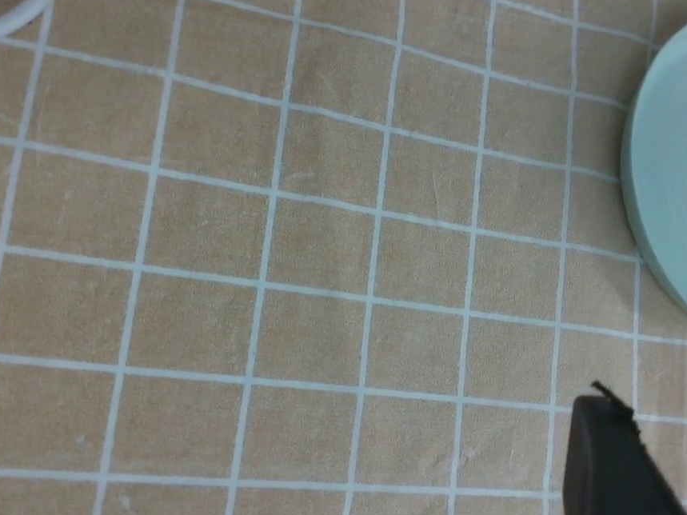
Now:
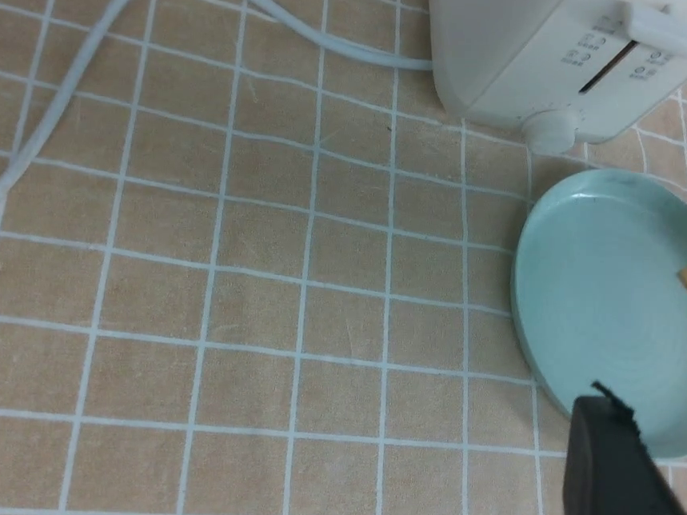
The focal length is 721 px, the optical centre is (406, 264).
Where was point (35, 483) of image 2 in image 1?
[92, 335]
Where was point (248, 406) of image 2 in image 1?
[323, 265]
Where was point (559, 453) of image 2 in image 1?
[659, 338]
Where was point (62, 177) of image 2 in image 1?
out of view
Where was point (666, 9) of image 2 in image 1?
out of view
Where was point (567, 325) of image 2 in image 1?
[682, 196]
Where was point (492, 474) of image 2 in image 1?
[584, 355]
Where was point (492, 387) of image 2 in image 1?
[591, 261]
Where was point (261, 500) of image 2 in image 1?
[337, 367]
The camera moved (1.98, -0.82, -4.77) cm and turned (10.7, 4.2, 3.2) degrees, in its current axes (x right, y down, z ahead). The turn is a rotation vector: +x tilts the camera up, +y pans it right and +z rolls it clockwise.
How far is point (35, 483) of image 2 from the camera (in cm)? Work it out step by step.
Same point in image 1: (92, 335)
Lens distortion: small
Corrected for the turn = (92, 335) rotated by (-10.7, -4.2, -3.2) degrees = (21, 501)
Shift in y = 501 − 483 = 18 px
Pixels from centre = 501 − 264 = 237 px
Depth = (focal length × move down − pixels from centre × move ahead) ÷ shift = (721 × (-0.82) − 237 × (-4.77)) ÷ 18 = (-591.22 − (-1130.49)) ÷ 18 = 539.27 ÷ 18 = 30.0 cm
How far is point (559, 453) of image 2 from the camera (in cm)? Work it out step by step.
Same point in image 1: (659, 338)
Lens distortion: small
Corrected for the turn = (659, 338) rotated by (-10.7, -4.2, -3.2) degrees = (616, 462)
Shift in x = 616 − 559 = 57 px
Pixels from centre = 616 − 406 = 210 px
Depth = (focal length × move right − pixels from centre × move ahead) ÷ shift = (721 × 1.98 − 210 × (-4.77)) ÷ 57 = (1427.58 − (-1001.7)) ÷ 57 = 2429.28 ÷ 57 = 42.6 cm
